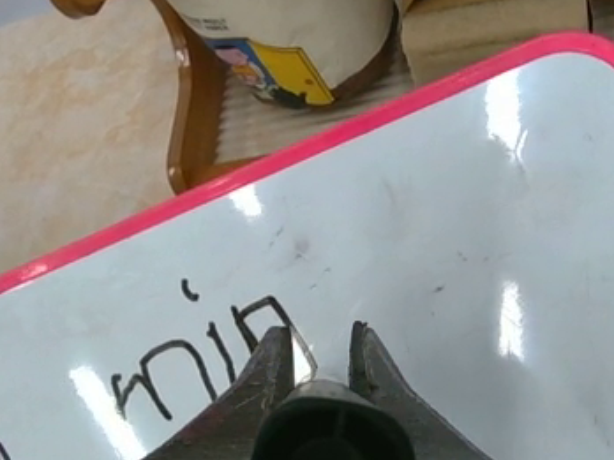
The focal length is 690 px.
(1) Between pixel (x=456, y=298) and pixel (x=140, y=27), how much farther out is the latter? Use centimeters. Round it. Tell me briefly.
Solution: Estimated 40 centimeters.
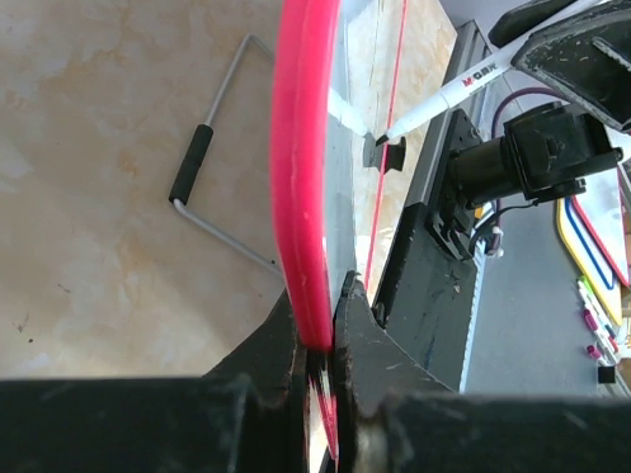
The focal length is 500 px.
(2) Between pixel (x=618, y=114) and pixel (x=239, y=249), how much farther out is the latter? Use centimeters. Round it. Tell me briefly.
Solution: Estimated 7 centimeters.
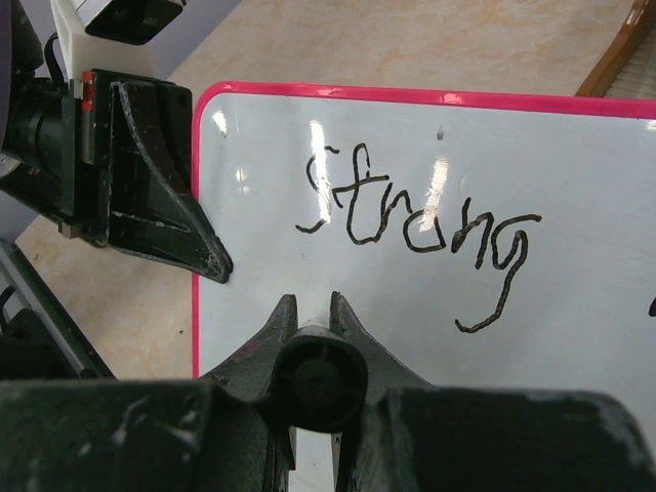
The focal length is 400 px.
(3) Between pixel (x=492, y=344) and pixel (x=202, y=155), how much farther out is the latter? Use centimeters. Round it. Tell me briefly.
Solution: Estimated 6 centimeters.
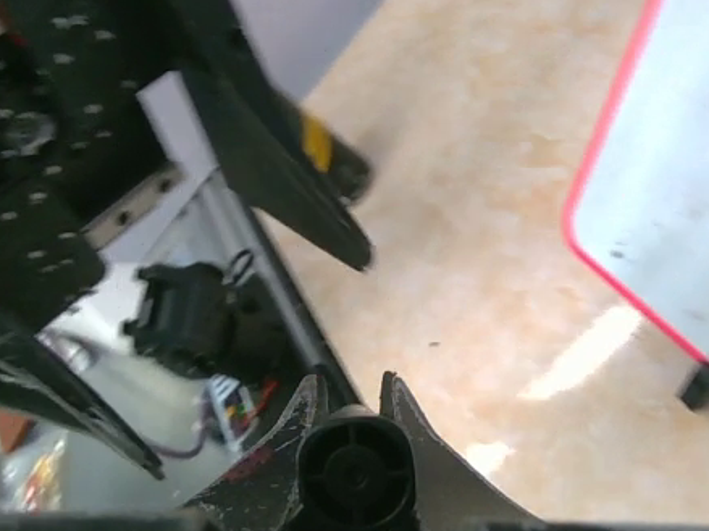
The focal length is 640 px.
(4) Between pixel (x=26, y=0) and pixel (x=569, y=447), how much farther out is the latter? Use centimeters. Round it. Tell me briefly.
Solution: Estimated 22 centimeters.
